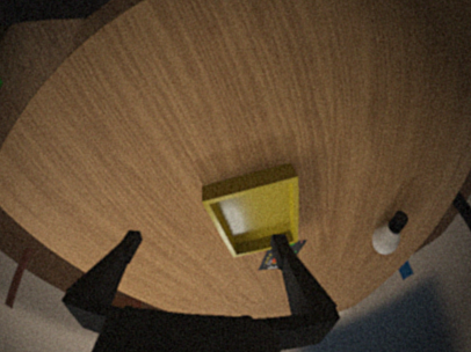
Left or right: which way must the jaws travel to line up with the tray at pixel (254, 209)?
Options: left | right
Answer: right
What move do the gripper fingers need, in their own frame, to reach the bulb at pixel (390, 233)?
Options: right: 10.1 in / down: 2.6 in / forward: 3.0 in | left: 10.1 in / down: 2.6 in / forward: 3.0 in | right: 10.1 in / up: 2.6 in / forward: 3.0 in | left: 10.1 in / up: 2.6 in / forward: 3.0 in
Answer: right: 10.1 in / down: 2.6 in / forward: 3.0 in
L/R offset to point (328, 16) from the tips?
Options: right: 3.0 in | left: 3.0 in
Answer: right: 3.0 in
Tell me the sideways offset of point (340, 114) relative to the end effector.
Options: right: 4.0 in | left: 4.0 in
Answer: right: 4.0 in
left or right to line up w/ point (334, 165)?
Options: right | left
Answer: right
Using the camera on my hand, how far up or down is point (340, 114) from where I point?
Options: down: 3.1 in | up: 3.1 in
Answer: up: 3.1 in
